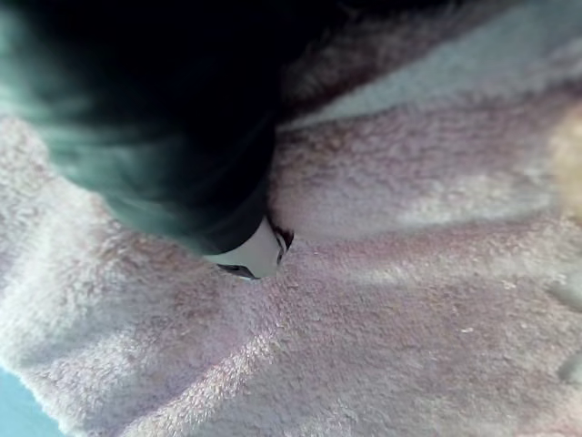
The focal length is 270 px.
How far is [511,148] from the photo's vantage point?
0.101m

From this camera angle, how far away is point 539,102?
9.1cm

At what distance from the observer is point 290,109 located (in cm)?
10.1

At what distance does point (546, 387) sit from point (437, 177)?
10.5cm

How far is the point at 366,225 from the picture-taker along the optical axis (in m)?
0.113

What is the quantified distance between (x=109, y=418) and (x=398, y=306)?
0.456 ft

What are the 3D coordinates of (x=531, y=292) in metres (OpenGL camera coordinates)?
(0.106, -0.028, -0.116)

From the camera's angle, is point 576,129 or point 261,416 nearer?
point 576,129

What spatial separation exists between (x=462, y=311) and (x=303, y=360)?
74mm

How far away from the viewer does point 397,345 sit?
12.3 centimetres

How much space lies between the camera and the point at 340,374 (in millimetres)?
124

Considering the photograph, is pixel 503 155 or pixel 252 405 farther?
pixel 252 405

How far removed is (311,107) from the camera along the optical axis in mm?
102

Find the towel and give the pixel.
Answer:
[410, 299]

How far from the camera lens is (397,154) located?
0.103 metres

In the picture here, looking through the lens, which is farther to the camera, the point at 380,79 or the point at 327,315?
the point at 327,315

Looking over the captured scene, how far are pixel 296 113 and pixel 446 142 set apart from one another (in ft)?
0.186

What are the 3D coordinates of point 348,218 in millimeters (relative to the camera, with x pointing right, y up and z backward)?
(27, 4, -112)
